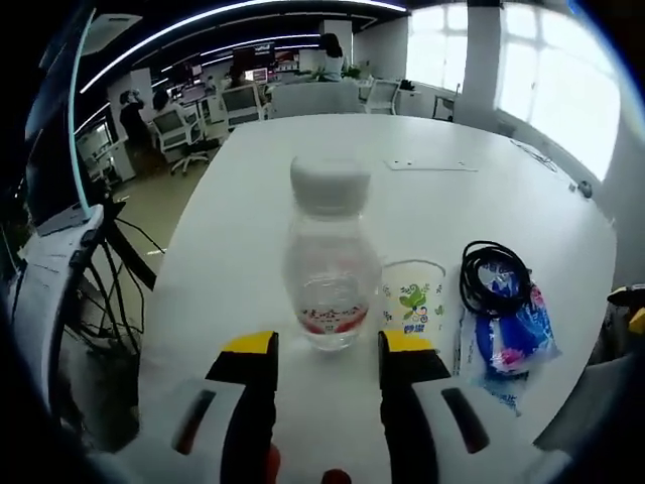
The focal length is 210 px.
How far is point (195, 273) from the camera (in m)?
0.247
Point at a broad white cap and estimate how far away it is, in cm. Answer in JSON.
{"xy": [330, 187], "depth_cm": 7.2}
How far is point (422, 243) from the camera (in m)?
0.283
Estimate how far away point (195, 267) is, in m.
0.253
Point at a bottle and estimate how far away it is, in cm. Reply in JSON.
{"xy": [333, 267], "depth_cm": 9.5}
